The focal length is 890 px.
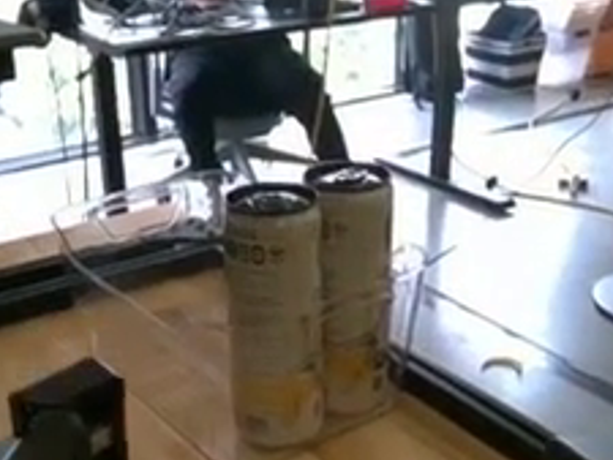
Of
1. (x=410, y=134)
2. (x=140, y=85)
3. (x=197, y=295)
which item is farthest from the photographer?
(x=410, y=134)

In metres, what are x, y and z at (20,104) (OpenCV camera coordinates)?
(-1.165, -0.507, 3.552)

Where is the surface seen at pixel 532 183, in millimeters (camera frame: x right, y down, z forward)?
(865, -171, 3598)

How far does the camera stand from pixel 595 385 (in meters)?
2.248

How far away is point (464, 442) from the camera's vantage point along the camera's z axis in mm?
560

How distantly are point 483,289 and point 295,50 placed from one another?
1.059m

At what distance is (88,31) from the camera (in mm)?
2513

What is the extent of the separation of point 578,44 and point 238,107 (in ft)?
8.772

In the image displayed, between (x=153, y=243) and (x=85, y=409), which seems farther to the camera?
(x=153, y=243)

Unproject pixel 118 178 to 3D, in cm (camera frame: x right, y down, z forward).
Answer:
(-61.6, -16.6, 286.3)

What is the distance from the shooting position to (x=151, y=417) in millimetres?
584

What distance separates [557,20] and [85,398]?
5097 mm

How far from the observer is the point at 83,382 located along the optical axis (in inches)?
10.93

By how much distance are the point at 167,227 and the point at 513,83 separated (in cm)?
429.5

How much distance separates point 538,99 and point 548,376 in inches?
110.28

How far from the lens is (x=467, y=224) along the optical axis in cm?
325.3

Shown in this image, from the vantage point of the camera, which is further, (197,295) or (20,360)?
(197,295)

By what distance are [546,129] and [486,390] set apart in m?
3.890

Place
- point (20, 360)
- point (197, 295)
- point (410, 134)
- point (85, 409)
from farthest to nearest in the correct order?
point (410, 134), point (197, 295), point (20, 360), point (85, 409)

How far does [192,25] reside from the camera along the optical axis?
2585mm

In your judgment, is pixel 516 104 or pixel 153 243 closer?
pixel 153 243

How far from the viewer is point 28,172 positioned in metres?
3.550

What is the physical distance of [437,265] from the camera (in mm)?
2925
